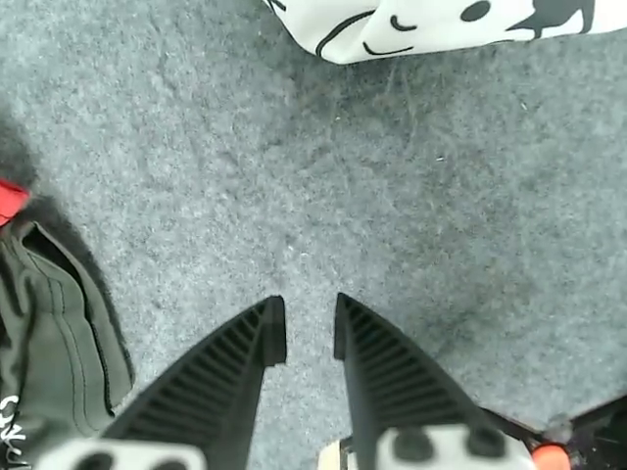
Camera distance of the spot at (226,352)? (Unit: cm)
Approximately 10.5 cm.
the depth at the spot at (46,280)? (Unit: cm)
Approximately 22.4 cm.
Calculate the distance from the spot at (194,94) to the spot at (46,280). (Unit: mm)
Approximately 120 mm.
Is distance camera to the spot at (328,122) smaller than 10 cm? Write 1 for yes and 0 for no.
0
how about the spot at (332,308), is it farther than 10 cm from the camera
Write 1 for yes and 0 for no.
1
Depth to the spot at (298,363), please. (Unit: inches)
Approximately 9.3 in.
